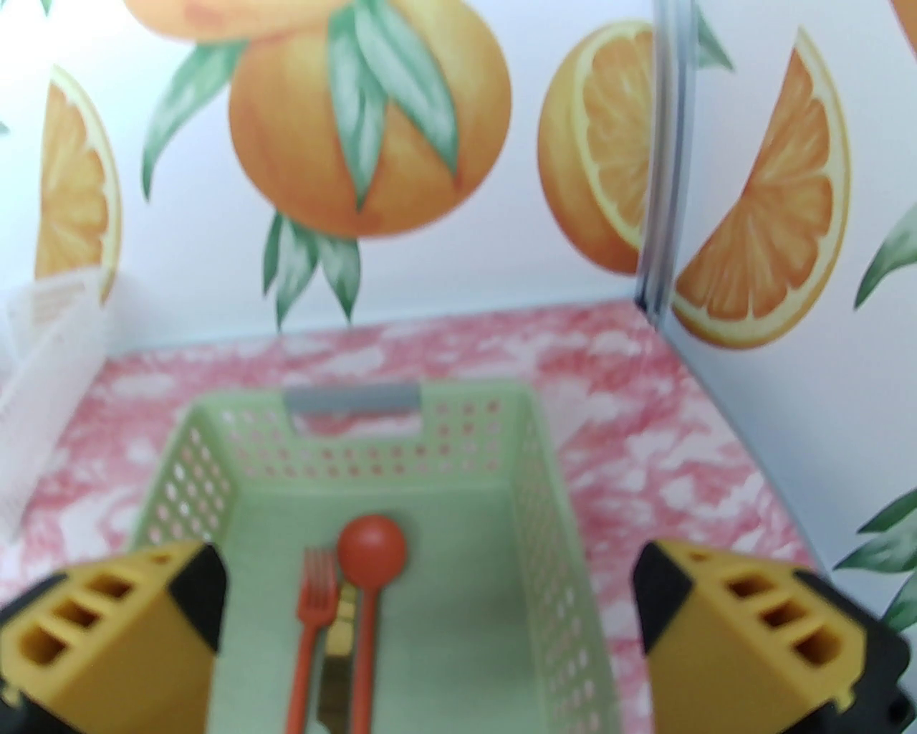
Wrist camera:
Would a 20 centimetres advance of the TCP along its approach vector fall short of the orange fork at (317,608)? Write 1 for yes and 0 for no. 0
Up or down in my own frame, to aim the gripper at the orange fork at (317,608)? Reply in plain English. In the gripper's frame, the vertical direction toward the orange fork at (317,608) is down.
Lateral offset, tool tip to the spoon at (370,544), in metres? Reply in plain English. The sideways correction needed to align the end effector with the spoon at (370,544) is 0.036 metres to the left.
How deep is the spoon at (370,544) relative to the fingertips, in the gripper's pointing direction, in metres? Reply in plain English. The remaining forward travel before the fingers are even with the spoon at (370,544) is 0.115 metres.
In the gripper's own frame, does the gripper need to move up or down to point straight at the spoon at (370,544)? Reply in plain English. In the gripper's own frame, the vertical direction toward the spoon at (370,544) is down.
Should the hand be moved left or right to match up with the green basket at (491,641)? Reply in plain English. Relative to my fingers, the green basket at (491,641) is on my right.
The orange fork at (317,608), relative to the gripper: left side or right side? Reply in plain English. In this image, the orange fork at (317,608) sits on the gripper's left.
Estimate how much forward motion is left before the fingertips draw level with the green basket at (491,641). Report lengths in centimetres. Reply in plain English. The along-axis distance from the fingertips to the green basket at (491,641) works out to 6.2 centimetres.
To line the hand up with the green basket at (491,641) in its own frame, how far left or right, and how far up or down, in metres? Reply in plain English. The sideways and vertical offset from the gripper's axis to the green basket at (491,641) is 0.030 metres to the right and 0.153 metres down.
